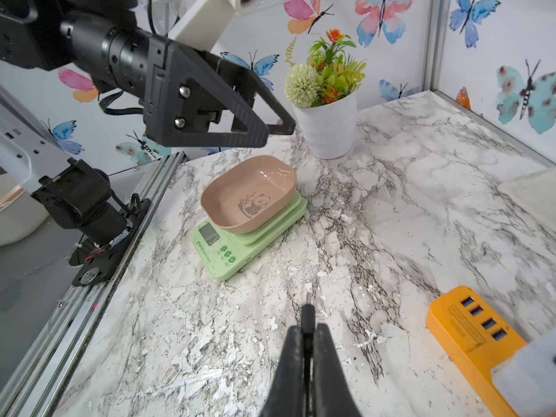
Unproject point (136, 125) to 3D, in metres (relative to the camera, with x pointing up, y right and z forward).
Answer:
(0.213, -0.384, 0.682)

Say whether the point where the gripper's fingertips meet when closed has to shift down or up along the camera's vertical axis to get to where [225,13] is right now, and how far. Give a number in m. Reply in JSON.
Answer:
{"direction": "up", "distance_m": 0.190}

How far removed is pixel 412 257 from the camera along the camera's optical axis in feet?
0.928

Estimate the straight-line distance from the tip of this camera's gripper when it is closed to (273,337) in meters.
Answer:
0.202

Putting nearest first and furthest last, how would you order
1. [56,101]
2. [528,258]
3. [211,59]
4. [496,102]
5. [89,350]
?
1. [211,59]
2. [528,258]
3. [89,350]
4. [496,102]
5. [56,101]

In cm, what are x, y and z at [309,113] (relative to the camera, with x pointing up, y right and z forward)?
(15.7, 5.7, 40.6)

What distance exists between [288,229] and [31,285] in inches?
19.81

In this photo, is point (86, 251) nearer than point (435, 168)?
No

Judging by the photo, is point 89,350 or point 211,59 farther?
point 89,350

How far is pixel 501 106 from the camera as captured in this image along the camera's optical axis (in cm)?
40.4

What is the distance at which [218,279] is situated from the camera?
0.340 meters

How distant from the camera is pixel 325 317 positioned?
0.886 feet

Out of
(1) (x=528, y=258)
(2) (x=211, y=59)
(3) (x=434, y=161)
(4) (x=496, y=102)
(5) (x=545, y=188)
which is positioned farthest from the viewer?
(4) (x=496, y=102)

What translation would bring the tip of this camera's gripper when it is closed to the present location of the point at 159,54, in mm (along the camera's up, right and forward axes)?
(142, -85, 62)

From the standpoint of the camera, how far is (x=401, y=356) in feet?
0.725

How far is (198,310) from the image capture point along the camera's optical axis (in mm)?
336

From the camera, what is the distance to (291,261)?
33.9cm

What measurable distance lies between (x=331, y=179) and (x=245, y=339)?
286 mm

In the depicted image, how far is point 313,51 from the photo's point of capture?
1.288 feet

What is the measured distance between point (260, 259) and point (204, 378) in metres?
0.148

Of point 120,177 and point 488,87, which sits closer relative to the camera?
point 488,87

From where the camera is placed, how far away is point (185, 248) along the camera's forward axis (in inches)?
16.99

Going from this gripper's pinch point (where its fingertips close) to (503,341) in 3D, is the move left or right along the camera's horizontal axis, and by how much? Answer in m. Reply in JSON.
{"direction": "right", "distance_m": 0.181}

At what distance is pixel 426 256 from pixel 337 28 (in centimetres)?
53.0

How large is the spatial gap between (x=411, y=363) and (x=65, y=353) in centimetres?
44.8

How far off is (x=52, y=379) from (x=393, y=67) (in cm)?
85.0

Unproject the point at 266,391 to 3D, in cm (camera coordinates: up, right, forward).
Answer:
(-17.4, -1.0, 24.1)
